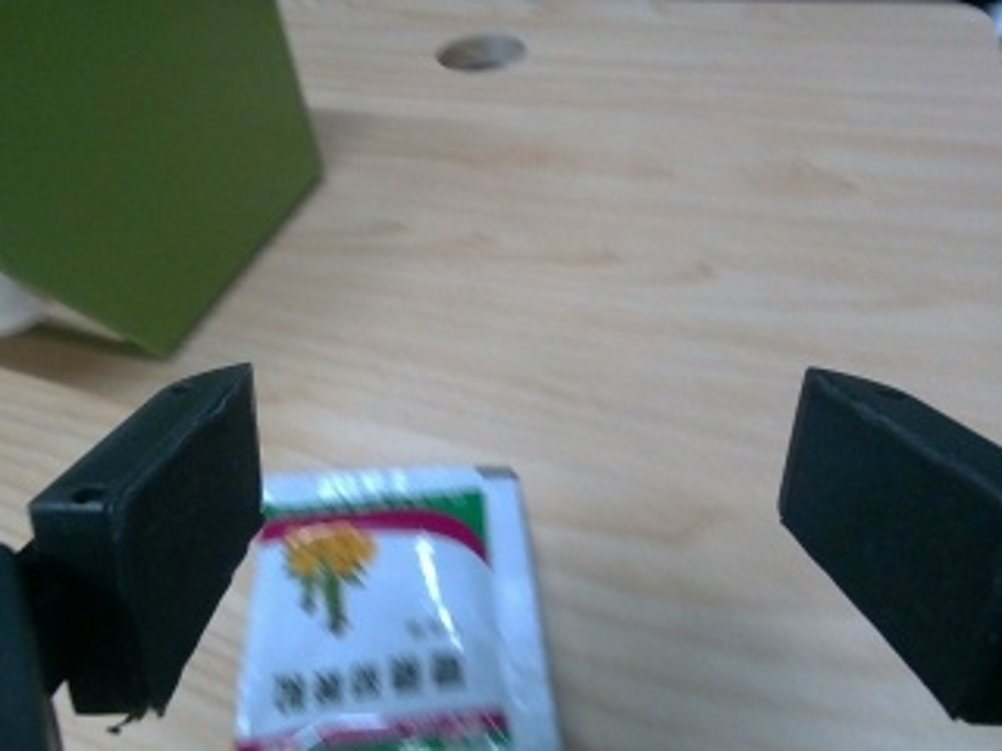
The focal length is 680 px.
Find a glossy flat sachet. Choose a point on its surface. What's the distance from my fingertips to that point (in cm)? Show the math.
Where the fingertips would meet: at (506, 414), depth ≈ 11.2 cm
Glossy flat sachet: at (396, 618), depth ≈ 15.6 cm
Ahead = object depth - fingertip depth = 15.6 - 11.2 = 4.4 cm
Right of the fingertips ≈ -2.2 cm
Down from the fingertips ≈ 4.9 cm
Distance = sqrt(ahead^2 + right^2 + down^2) = sqrt(4.4^2 + (-2.2)^2 + 4.9^2) = 6.9 cm
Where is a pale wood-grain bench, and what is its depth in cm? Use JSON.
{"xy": [731, 283], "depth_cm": 23.1}
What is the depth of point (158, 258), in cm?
22.0
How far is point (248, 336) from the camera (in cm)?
24.1
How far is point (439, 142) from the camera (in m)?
0.318
